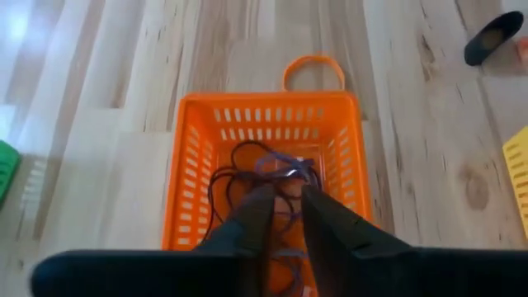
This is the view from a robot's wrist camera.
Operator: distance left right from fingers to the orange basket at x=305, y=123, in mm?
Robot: 18 mm right
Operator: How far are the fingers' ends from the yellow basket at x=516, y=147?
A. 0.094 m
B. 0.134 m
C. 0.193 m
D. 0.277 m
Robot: C
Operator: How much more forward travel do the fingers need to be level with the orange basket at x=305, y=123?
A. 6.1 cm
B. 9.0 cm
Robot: B
